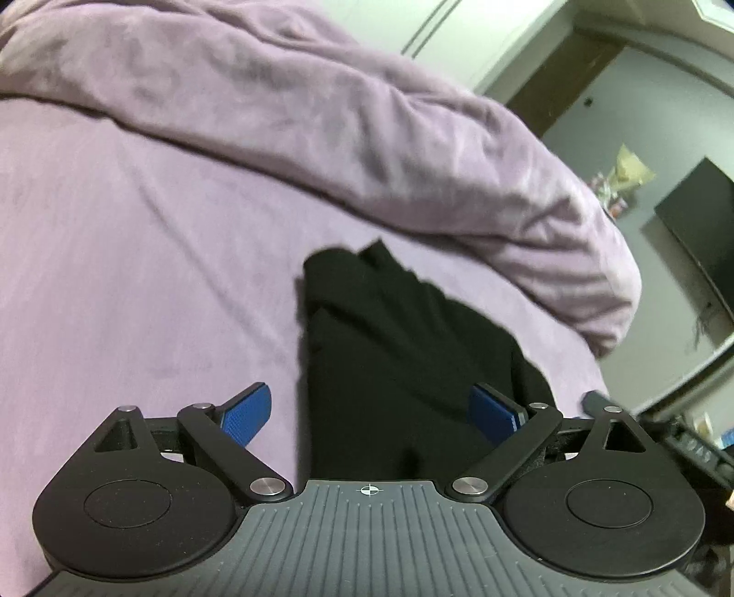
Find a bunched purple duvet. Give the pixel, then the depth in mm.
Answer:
(x=367, y=138), 346mm
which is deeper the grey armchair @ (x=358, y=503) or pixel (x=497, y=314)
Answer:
Can't see any grey armchair.
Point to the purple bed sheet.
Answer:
(x=115, y=275)
